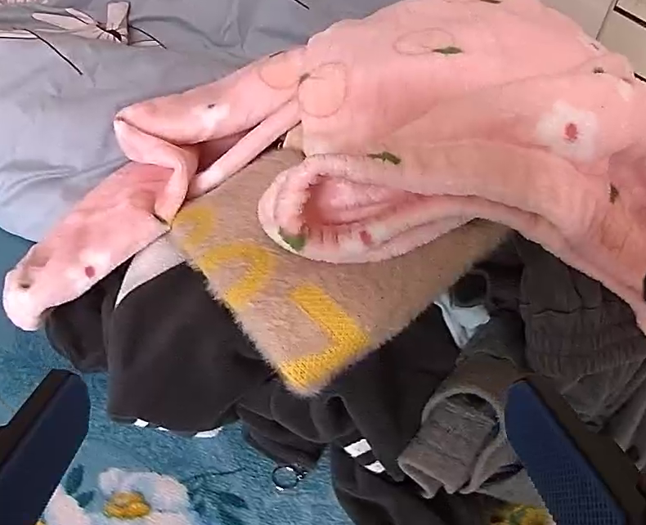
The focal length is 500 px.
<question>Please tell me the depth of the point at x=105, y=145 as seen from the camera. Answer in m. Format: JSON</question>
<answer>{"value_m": 0.436}</answer>
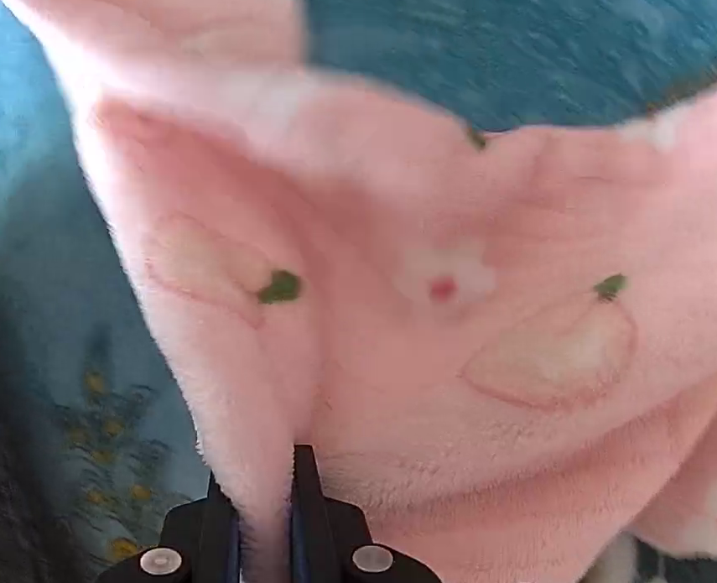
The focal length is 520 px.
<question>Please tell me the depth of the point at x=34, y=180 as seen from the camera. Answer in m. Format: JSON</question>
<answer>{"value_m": 0.256}</answer>
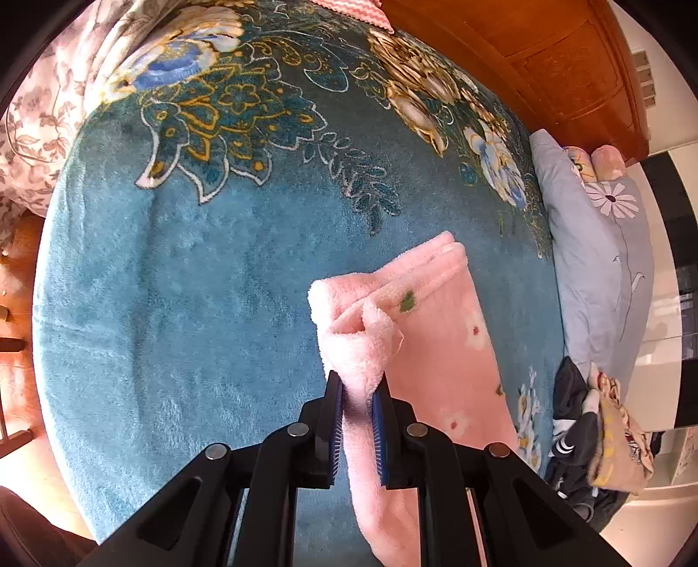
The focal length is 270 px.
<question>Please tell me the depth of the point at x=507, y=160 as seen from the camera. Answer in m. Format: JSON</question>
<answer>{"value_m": 0.417}</answer>
